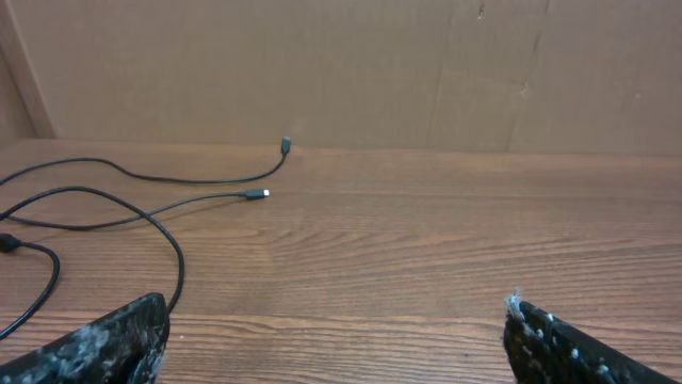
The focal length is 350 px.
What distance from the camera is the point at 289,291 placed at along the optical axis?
0.323m

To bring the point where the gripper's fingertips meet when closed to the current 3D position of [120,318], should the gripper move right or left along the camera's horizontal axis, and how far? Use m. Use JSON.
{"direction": "left", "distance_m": 0.048}

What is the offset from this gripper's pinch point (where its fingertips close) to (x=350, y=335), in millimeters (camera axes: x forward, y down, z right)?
(189, 83, 8)

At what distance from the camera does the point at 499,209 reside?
1.499 feet

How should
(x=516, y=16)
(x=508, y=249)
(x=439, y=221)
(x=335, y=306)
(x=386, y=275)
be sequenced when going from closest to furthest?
(x=335, y=306)
(x=386, y=275)
(x=508, y=249)
(x=439, y=221)
(x=516, y=16)

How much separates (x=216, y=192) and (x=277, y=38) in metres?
0.259

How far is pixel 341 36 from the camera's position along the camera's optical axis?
0.539 metres

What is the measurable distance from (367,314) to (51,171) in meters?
0.521

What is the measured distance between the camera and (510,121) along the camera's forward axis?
23.73 inches

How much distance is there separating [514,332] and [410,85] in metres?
0.533

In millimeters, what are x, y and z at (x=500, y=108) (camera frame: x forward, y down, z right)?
(592, -145, 272)

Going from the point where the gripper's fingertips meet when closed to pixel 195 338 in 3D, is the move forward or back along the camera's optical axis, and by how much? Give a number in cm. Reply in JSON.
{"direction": "forward", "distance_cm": 18.1}

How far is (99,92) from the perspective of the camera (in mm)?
581

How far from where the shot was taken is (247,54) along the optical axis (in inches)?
21.70

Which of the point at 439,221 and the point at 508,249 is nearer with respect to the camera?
the point at 508,249

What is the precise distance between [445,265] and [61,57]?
0.664m

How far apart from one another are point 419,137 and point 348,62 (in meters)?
0.179

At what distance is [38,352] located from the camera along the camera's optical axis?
0.061m

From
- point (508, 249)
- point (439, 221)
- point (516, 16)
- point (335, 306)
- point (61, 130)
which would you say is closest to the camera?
point (335, 306)

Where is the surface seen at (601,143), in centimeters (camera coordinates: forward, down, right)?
(62.2, -9.0, 47.1)

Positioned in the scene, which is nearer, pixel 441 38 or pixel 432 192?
pixel 432 192

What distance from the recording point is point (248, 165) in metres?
0.545

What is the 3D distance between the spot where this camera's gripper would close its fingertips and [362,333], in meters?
0.209

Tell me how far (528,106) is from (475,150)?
0.112 meters

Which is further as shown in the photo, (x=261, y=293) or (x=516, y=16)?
(x=516, y=16)

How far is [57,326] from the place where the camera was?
0.282 meters

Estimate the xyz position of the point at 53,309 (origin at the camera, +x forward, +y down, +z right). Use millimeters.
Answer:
(296, 101, -250)
